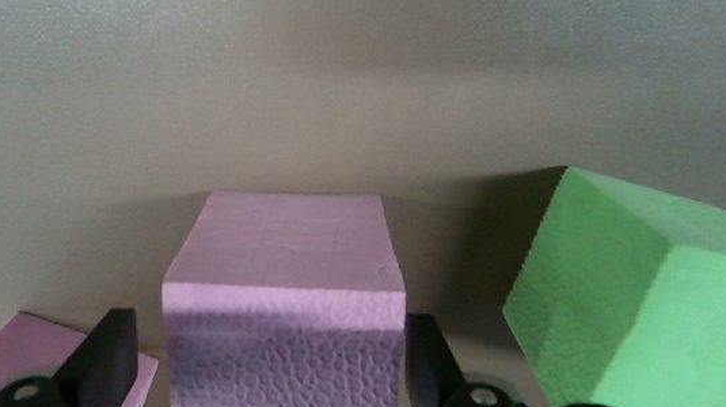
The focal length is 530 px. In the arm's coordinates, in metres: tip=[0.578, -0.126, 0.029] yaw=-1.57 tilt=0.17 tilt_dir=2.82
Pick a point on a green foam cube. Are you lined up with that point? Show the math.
Green foam cube: pixel (634, 297)
Going straight down, the gripper lands at: (271, 345)
Error right in the picture ≈ 0.094 m
Error up in the picture ≈ 0.030 m
Picture right, in the arm's axes = (cos(yaw), sin(yaw)) = (cos(-1.57), sin(-1.57)) = (0.001, -1.000)
Picture up, in the arm's axes = (-sin(yaw), cos(yaw)) = (1.000, 0.001)
Move = error right × picture right + error up × picture up = 0.094 × (0.001, -1.000) + 0.030 × (1.000, 0.001) = (0.030, -0.094) m
Target = tip + move = (0.578, -0.126) + (0.030, -0.094) = (0.608, -0.220) m
Distance to move = √(0.030² + (-0.094)²) = 0.099 m
Lined up (within 0.02 m)? 0.099 ≥ 0.02, so no
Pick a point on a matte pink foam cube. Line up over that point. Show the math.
Matte pink foam cube: pixel (284, 352)
Going straight down, the gripper lands at: (271, 345)
Error right in the picture ≈ 0.007 m
Error up in the picture ≈ 0.018 m
Picture right, in the arm's axes = (cos(yaw), sin(yaw)) = (cos(-1.57), sin(-1.57)) = (0.001, -1.000)
Picture up, in the arm's axes = (-sin(yaw), cos(yaw)) = (1.000, 0.001)
Move = error right × picture right + error up × picture up = 0.007 × (0.001, -1.000) + 0.018 × (1.000, 0.001) = (0.018, -0.007) m
Target = tip + move = (0.578, -0.126) + (0.018, -0.007) = (0.596, -0.133) m
Distance to move = √(0.018² + (-0.007)²) = 0.019 m
Lined up already (within 0.02 m)? 0.019 < 0.02, so yes
